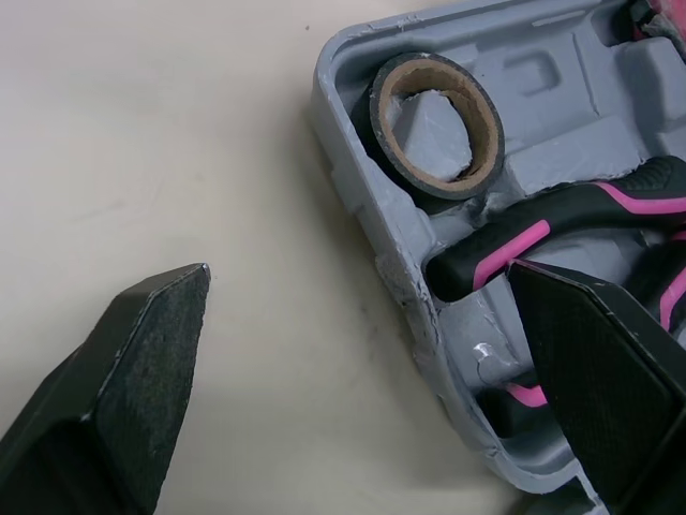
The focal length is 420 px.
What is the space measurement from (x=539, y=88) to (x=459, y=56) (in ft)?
0.122

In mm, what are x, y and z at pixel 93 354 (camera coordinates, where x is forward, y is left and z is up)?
(61, 36, -15)

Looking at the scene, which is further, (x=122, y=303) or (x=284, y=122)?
(x=284, y=122)

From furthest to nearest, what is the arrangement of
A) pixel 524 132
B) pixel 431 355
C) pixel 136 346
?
pixel 524 132 > pixel 431 355 > pixel 136 346

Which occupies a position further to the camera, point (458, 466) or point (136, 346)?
point (458, 466)

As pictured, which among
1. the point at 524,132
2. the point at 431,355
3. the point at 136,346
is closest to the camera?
the point at 136,346

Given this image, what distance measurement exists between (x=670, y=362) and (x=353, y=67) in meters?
0.093

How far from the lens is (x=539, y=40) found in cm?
14.3

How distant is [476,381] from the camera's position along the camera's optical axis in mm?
115

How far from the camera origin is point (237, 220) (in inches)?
4.42

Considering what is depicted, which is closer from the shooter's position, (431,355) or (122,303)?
(122,303)

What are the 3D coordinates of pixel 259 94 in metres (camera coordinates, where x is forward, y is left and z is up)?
(0.119, 0.023, 0.045)

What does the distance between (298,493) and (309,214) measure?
72 millimetres

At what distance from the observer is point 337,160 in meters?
0.107

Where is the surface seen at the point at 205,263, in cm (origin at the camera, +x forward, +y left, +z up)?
(9.9, 3.2, -0.2)

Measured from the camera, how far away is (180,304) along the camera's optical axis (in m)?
0.082

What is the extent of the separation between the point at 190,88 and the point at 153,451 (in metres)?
0.091

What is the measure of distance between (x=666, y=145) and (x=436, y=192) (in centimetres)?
10.1

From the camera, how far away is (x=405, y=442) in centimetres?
11.3

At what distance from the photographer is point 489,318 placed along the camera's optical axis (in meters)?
0.119

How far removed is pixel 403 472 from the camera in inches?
4.41

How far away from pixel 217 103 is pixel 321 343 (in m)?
0.071

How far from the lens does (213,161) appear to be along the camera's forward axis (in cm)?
11.4
